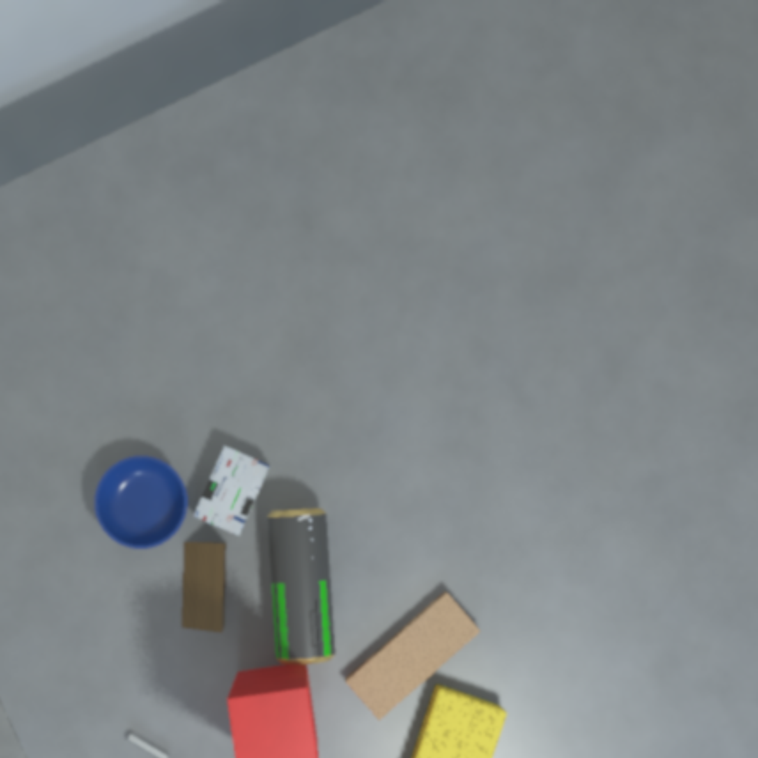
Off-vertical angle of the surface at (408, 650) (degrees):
90
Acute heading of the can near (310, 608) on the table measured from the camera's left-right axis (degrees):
86
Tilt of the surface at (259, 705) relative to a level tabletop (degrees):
1
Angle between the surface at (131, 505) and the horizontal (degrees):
0
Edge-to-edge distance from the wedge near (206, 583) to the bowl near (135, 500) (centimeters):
2
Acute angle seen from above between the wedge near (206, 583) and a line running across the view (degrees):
89
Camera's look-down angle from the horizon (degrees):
84
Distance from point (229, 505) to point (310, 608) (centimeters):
12
